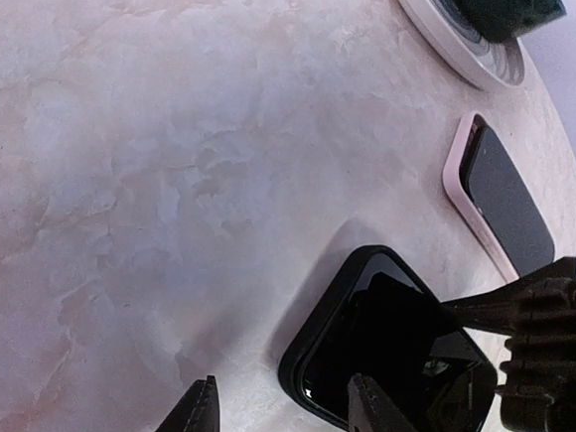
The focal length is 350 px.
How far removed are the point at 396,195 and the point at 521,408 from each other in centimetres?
11.9

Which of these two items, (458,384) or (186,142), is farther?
(458,384)

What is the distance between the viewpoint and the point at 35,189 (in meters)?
0.098

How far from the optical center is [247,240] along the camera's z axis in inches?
5.23

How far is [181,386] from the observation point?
0.110 meters

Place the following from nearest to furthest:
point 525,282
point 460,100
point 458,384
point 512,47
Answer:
point 525,282 → point 458,384 → point 460,100 → point 512,47

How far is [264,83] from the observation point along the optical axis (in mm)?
149

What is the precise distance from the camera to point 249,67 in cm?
14.8

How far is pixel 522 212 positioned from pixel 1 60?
32.4cm

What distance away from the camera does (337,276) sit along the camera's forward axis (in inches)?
5.77

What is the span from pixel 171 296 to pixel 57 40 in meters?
0.112

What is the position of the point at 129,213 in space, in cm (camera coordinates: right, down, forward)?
(-5.5, -0.1, 11.3)

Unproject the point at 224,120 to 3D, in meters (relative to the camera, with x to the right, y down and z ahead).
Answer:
(-0.025, -0.039, 0.137)

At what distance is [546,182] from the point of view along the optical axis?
0.300m

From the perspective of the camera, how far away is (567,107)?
42.0 cm

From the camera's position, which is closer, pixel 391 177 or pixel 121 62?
pixel 121 62

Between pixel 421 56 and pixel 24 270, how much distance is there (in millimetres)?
256
